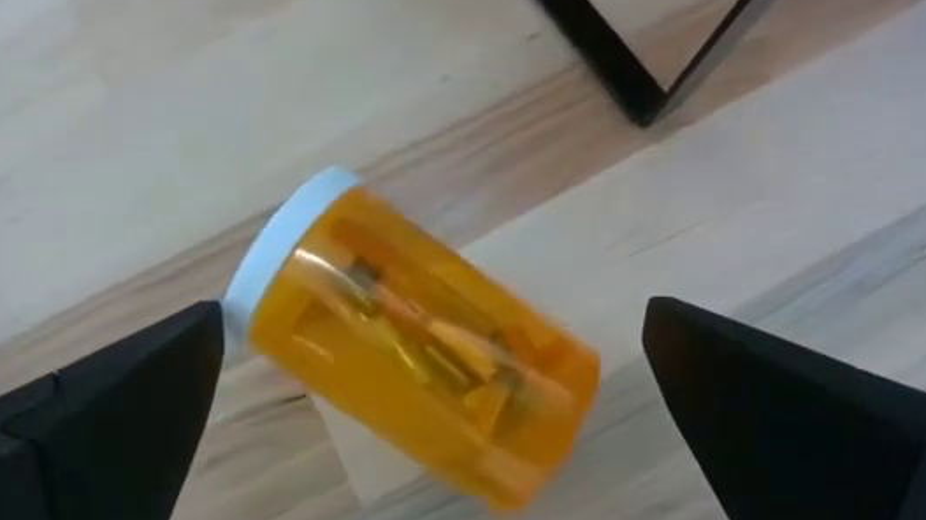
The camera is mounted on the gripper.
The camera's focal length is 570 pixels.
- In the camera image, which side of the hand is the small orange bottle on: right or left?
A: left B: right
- A
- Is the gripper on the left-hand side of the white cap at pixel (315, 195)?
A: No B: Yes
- A
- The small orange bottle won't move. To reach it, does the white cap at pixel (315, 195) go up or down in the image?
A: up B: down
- B
